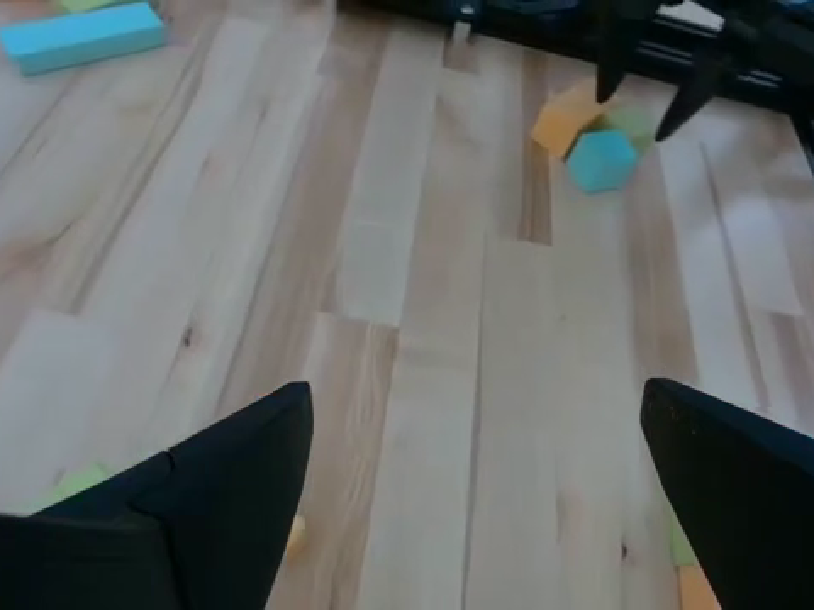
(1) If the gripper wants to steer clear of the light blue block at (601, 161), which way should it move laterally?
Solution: Left
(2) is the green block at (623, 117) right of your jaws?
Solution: Yes
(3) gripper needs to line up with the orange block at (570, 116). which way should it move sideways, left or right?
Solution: Right
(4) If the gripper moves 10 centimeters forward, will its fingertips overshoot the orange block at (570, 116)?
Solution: No
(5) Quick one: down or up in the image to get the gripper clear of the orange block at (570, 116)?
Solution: Down
